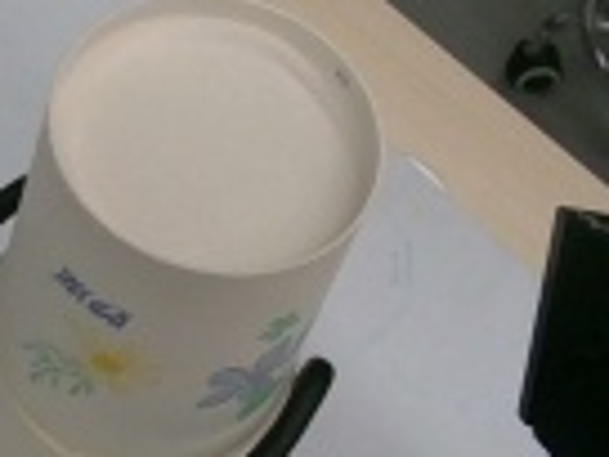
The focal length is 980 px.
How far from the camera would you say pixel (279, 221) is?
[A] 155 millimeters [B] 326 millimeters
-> A
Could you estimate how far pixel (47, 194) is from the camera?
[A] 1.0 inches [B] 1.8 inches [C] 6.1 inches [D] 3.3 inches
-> C
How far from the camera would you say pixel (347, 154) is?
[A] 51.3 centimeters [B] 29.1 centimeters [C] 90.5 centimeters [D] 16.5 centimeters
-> D
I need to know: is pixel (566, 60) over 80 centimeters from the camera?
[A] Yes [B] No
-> A
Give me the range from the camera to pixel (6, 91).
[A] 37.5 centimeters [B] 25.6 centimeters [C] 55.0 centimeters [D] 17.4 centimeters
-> A
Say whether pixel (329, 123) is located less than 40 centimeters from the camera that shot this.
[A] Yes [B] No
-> A
